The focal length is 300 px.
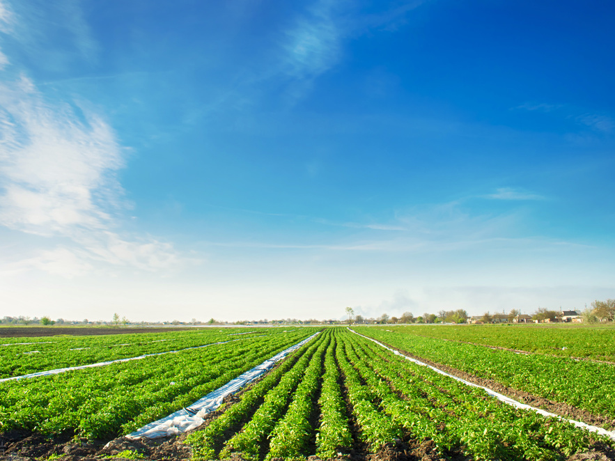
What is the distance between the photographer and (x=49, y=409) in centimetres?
966

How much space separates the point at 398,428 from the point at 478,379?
13.1 meters

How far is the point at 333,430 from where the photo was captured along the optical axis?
8499 mm

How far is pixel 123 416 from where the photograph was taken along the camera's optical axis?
32.9 feet

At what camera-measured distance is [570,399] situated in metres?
13.0

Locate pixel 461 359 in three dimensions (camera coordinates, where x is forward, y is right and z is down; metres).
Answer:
(24.54, 12.21, 10.49)

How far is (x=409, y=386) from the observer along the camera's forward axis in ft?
48.1

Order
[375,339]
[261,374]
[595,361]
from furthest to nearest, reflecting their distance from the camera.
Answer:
[375,339] > [595,361] > [261,374]

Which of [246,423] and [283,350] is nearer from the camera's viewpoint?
[246,423]

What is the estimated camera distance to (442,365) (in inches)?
969

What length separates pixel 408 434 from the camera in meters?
9.43

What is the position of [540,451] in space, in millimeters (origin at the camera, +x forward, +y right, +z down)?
(7713, 5747, 5546)

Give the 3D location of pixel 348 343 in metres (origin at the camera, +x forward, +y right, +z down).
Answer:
(46.79, 6.20, 17.91)

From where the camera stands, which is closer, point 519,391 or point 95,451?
point 95,451

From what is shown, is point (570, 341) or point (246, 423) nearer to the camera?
point (246, 423)

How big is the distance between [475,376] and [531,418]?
453 inches

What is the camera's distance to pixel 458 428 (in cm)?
880

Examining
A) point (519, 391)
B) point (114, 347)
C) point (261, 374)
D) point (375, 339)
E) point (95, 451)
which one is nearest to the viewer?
point (95, 451)

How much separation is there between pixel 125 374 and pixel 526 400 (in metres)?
20.4

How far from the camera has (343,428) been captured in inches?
339

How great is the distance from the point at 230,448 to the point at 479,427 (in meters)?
6.95

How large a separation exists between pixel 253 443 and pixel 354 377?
10911 mm

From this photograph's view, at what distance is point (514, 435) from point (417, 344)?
3355cm
